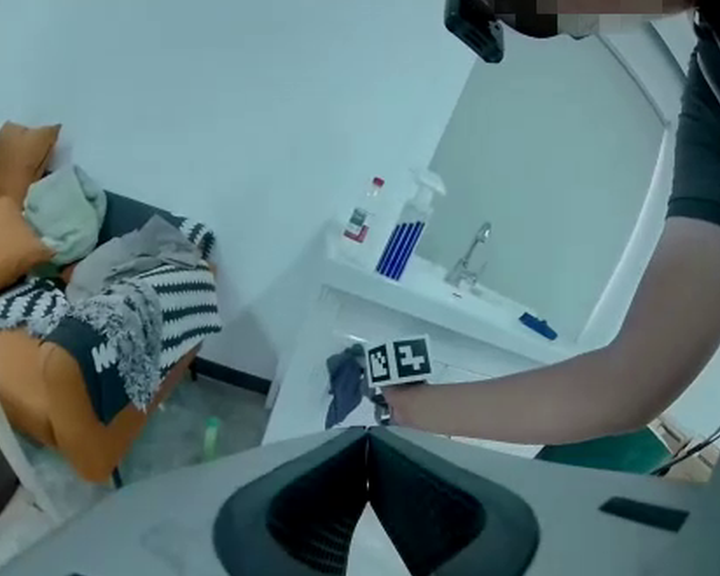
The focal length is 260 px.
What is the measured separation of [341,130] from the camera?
0.82 m

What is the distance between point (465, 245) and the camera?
3.882 ft

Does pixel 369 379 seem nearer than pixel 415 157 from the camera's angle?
Yes

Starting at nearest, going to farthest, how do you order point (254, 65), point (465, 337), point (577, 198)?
point (465, 337) < point (254, 65) < point (577, 198)

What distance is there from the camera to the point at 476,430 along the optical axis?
1.008 ft

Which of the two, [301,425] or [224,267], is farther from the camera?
[224,267]

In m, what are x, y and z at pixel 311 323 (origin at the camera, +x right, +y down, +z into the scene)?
(-0.094, 0.070, 0.504)

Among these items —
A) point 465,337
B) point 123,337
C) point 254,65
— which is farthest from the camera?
point 254,65

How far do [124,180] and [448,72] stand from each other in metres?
1.24

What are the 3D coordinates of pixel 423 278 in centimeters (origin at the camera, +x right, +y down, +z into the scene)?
(21.9, -3.4, 89.1)

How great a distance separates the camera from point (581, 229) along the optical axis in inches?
48.53

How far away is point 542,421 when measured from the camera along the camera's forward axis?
0.27m

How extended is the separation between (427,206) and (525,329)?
729mm

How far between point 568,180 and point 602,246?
0.53 meters

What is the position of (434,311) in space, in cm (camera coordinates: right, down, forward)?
(14.6, 4.6, 50.4)

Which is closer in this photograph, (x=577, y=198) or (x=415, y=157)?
(x=415, y=157)

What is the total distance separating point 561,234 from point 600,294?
64.1 centimetres

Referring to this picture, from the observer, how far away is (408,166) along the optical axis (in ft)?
2.90

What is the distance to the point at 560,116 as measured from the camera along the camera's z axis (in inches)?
40.11

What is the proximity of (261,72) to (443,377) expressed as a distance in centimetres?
109.2

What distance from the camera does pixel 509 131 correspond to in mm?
1030

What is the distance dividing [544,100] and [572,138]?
25.9 cm

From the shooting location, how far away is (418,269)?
0.91 meters
